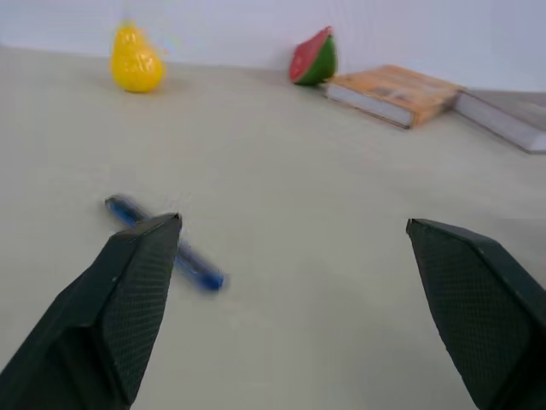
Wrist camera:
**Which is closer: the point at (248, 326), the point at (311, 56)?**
the point at (248, 326)

